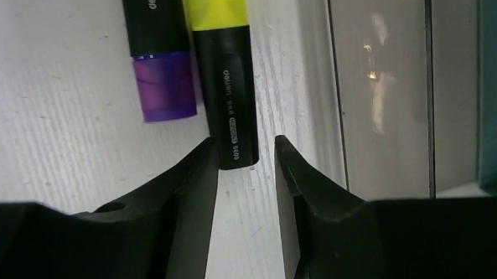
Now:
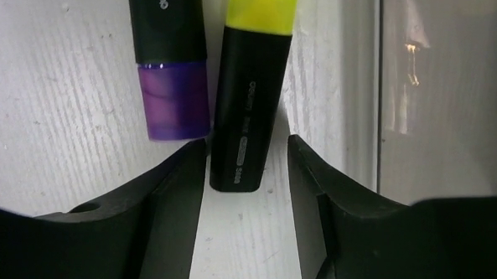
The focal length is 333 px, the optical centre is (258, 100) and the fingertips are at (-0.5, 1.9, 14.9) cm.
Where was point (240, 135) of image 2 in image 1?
[228, 116]
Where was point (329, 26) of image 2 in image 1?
[289, 20]
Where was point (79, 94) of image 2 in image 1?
[80, 89]
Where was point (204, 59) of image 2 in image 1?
[188, 50]
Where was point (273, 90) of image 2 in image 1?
[247, 74]
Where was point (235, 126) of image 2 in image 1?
[222, 110]
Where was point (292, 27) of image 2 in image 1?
[247, 19]
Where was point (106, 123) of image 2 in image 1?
[104, 114]
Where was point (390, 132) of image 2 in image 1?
[348, 106]
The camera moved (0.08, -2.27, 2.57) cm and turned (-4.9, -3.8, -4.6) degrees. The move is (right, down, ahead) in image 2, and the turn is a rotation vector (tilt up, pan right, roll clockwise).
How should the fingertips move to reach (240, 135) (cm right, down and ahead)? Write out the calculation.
Same point in image 1: (228, 116)
Lens distortion: small
With the camera's turn undone = (228, 116) rotated by (4.9, 3.8, 4.6) degrees = (250, 86)
Disparity in y = 86 - 135 = -49 px
Pixels from centre = 86 - 100 = -14 px
Depth = (focal length * move down - pixels from centre * move ahead) / disparity = (333 * (-2.27) - (-14) * 2.57) / (-49) = (-755.91 - (-35.98)) / (-49) = -719.93 / (-49) = 14.7 cm
Right of the camera = (x - centre x) * depth / focal length = (240 - 258) * 14.7 / 333 = -0.8 cm
Down from the camera = (y - centre y) * depth / focal length = (135 - 100) * 14.7 / 333 = 1.5 cm
From the fingertips = (right, down, depth) - fingertips = (-0.8, 1.5, 14.7) - (-0.5, 1.9, 14.9) = (-0.3, -0.4, -0.2) cm
If I closed now, would that point be between the fingertips? yes
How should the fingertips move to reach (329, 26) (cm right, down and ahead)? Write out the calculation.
Same point in image 1: (289, 20)
Lens distortion: small
With the camera's turn undone = (289, 20) rotated by (4.9, 3.8, 4.6) degrees = (320, -8)
Disparity in y = -8 - 26 = -34 px
Pixels from centre = -8 - 100 = -108 px
Depth = (focal length * move down - pixels from centre * move ahead) / disparity = (333 * (-2.27) - (-108) * 2.57) / (-34) = (-755.91 - (-277.56)) / (-34) = -478.35 / (-34) = 14.1 cm
Right of the camera = (x - centre x) * depth / focal length = (329 - 258) * 14.1 / 333 = 3.0 cm
Down from the camera = (y - centre y) * depth / focal length = (26 - 100) * 14.1 / 333 = -3.1 cm
From the fingertips = (right, down, depth) - fingertips = (3.0, -3.1, 14.1) - (-0.5, 1.9, 14.9) = (3.5, -5.0, -0.8) cm
If I closed now, would that point be between the fingertips? no
